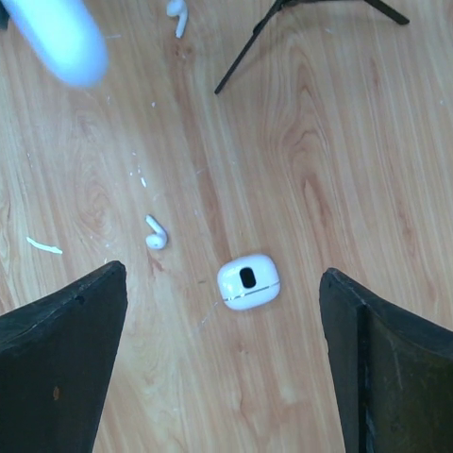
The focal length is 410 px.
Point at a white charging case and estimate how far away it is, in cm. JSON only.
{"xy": [249, 285], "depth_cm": 35.5}
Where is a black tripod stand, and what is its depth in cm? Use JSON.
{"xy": [402, 23], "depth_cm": 37.2}
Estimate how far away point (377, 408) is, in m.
0.09
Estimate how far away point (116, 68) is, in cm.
36.1
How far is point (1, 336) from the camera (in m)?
0.08
